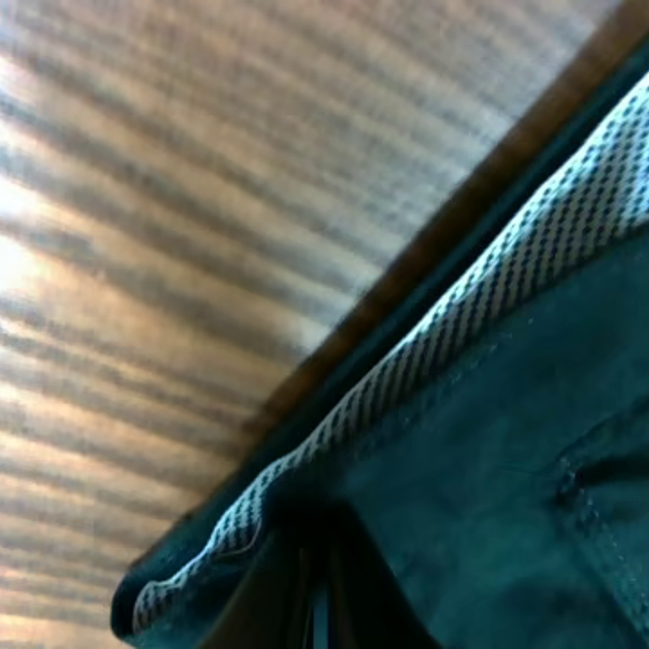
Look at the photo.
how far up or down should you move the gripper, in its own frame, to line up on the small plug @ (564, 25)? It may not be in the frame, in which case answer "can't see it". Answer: can't see it
